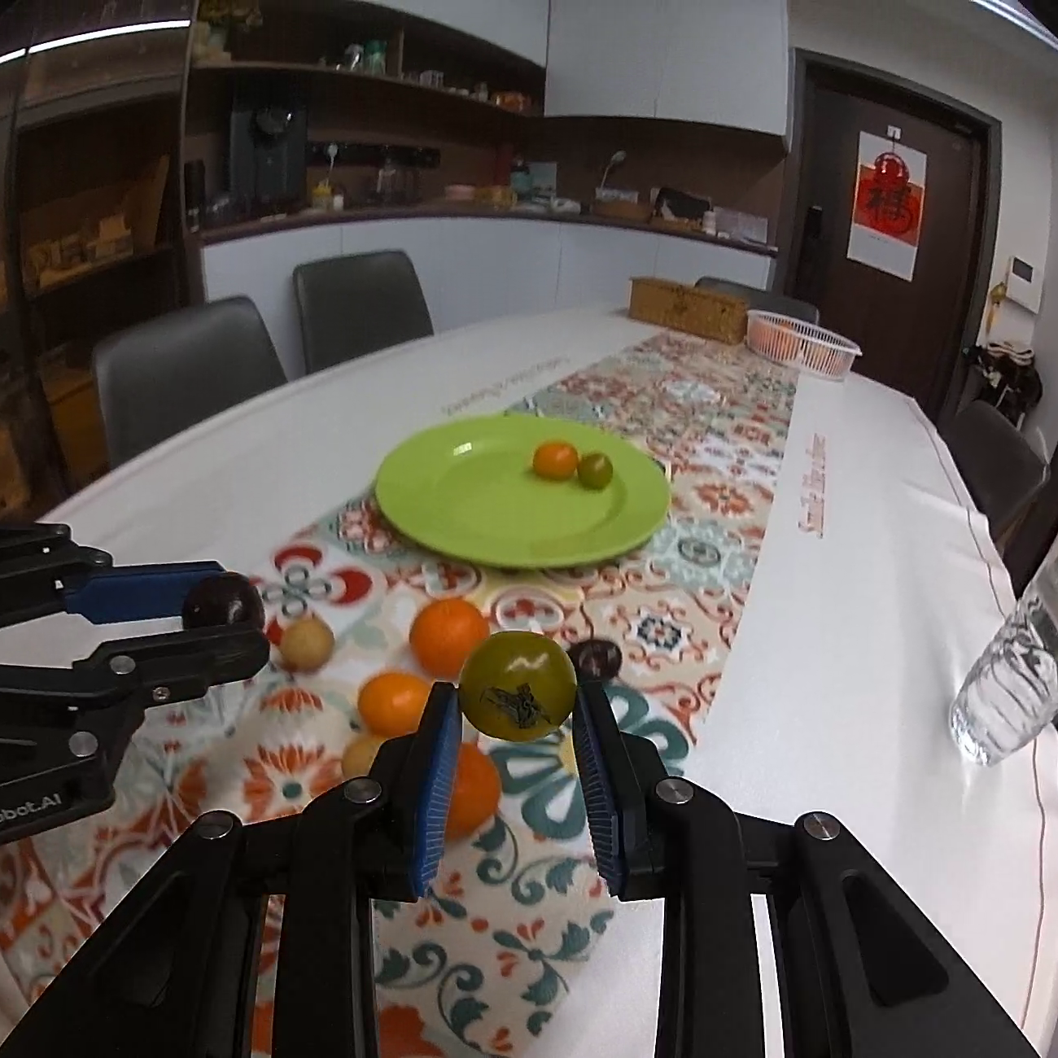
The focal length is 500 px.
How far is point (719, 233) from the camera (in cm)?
165.6
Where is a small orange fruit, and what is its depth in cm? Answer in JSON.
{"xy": [448, 630], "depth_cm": 23.1}
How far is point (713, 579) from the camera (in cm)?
31.5
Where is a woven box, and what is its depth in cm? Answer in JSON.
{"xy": [665, 303], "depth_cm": 94.9}
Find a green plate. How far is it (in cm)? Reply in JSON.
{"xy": [461, 490], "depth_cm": 37.9}
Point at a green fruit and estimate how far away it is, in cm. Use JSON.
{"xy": [516, 681], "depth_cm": 11.0}
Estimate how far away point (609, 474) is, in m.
0.38
